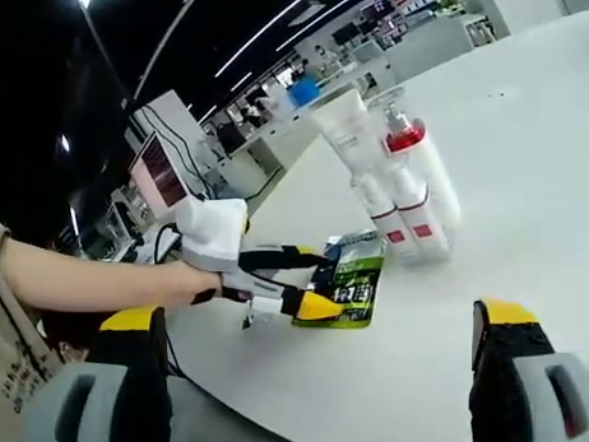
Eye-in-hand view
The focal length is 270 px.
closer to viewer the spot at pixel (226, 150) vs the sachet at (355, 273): The sachet at (355, 273)
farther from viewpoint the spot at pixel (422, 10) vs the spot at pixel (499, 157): The spot at pixel (422, 10)
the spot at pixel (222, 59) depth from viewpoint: 4.34 m
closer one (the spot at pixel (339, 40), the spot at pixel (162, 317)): The spot at pixel (162, 317)
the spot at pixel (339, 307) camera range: 0.29 m
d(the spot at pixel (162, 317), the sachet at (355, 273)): 0.25 m
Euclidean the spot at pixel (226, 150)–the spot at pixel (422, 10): 4.26 m
